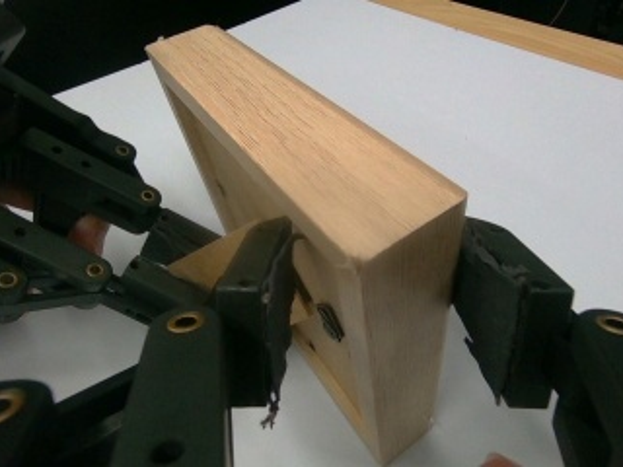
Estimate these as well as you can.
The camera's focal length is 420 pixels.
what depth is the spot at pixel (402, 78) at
Around 13.7 inches.

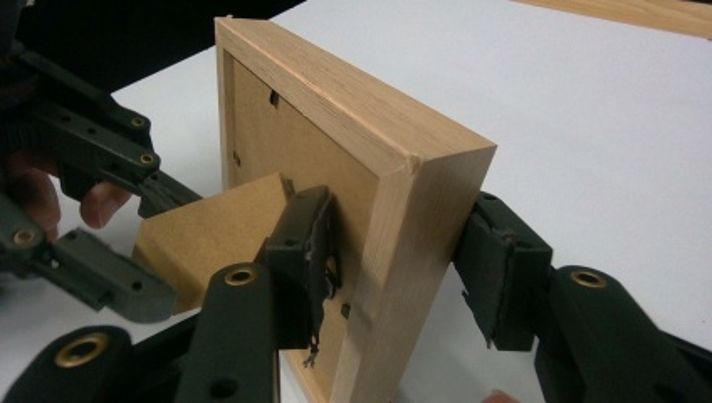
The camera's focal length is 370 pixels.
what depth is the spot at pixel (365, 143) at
Around 2.9 inches.

